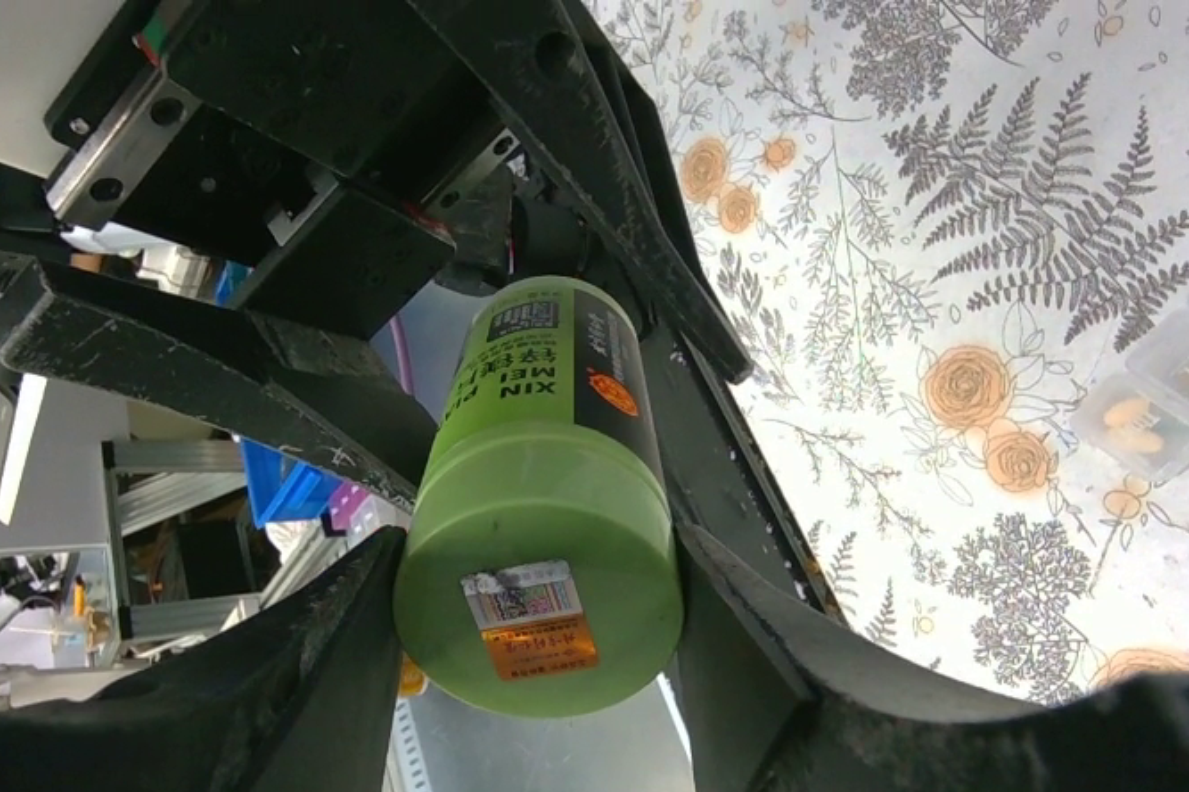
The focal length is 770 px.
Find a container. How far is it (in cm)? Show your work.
Pixel: (1132, 418)
Edges: (1121, 461), (1167, 393)
Size in pixels = sqrt((1167 - 1121)^2 + (461 - 393)^2) = 82 px
Real size ≈ 3.1 cm
Distance from the camera = focal length * real size / size in pixels = 770 * 3.1 / 82 = 29.1 cm
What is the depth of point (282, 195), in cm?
17.1
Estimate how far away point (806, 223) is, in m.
0.431
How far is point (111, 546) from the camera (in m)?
2.099
